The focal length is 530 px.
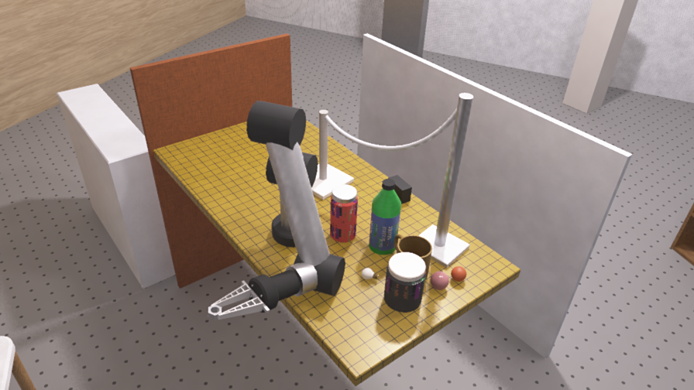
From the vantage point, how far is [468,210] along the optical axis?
1878 mm

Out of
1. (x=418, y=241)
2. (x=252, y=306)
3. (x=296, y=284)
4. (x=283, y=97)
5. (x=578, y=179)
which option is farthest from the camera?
(x=283, y=97)

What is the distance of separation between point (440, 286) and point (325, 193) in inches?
17.70

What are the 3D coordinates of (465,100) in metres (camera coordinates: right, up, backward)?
(0.244, 0.193, -1.084)

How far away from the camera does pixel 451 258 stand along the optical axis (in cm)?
128.6

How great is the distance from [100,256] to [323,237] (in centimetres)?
139.7

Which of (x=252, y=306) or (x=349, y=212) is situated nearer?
(x=252, y=306)

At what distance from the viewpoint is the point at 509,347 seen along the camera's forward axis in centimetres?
185.9

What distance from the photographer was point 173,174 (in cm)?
157.3

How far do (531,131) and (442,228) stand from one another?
0.485m

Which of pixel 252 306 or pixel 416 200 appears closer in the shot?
pixel 252 306

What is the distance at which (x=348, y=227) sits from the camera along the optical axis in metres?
1.308

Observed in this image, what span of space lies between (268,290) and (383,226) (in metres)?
0.335

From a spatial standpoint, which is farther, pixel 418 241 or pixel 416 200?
pixel 416 200

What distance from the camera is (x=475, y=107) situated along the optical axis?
1684 mm

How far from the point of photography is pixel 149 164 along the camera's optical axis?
177.6cm

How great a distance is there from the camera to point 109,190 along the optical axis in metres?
1.852

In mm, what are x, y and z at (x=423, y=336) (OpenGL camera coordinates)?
(162, -301, -1123)

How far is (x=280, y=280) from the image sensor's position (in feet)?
3.603

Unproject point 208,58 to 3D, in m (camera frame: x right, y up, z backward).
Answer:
(-0.429, 0.424, -1.637)

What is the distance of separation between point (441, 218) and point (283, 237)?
389 mm

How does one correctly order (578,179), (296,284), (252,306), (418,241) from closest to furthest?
(252,306) < (296,284) < (418,241) < (578,179)

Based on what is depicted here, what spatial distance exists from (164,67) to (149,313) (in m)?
0.907
